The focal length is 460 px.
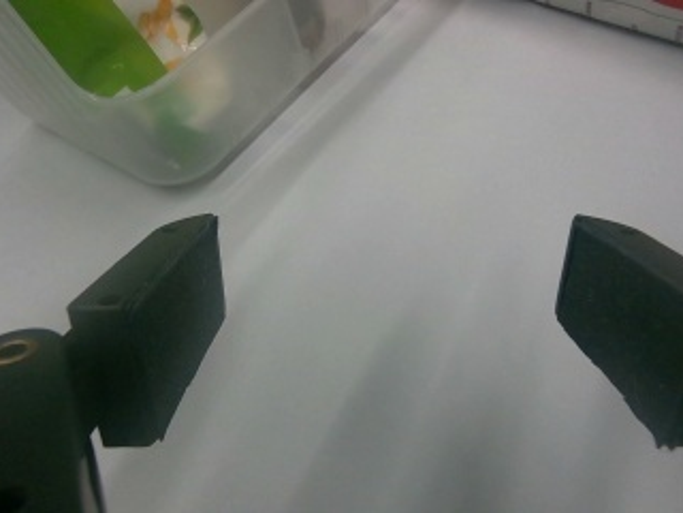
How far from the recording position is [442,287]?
0.497 feet

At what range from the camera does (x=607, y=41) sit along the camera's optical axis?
209 mm

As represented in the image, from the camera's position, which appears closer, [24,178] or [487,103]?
[487,103]

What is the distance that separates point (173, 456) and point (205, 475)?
12mm

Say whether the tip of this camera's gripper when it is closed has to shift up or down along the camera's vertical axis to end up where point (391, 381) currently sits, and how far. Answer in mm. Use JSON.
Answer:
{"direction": "down", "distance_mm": 42}

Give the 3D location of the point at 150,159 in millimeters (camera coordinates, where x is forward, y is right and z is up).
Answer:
(176, -71, 36)

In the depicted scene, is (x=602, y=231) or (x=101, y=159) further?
(x=101, y=159)

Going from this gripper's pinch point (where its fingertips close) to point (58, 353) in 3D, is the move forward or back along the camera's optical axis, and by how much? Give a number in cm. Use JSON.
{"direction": "back", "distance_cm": 4.0}

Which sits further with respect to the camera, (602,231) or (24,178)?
(24,178)

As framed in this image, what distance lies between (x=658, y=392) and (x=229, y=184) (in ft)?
0.541

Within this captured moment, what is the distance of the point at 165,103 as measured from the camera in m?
0.158

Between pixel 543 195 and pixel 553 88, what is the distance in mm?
63

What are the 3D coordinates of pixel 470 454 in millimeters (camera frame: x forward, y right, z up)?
(122, 35, -53)

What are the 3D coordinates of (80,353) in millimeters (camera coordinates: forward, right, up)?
(73, -40, -15)

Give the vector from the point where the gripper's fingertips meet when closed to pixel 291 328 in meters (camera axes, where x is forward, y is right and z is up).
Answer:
(0.045, -0.025, -0.028)

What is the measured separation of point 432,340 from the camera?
142 millimetres

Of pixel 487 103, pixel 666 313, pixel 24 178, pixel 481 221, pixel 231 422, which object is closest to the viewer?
pixel 666 313

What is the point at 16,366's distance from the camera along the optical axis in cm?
6.5

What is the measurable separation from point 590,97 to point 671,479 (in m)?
0.148

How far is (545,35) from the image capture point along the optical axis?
0.719ft

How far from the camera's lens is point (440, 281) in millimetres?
153

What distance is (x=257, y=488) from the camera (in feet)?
0.413

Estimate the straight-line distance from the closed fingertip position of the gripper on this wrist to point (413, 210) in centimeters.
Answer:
6.8

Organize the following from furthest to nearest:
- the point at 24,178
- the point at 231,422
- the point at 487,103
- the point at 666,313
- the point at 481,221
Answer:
the point at 24,178
the point at 487,103
the point at 481,221
the point at 231,422
the point at 666,313

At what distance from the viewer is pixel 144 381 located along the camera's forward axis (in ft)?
0.242

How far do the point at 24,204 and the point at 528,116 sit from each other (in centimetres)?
22.1

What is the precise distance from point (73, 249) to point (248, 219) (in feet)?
0.235
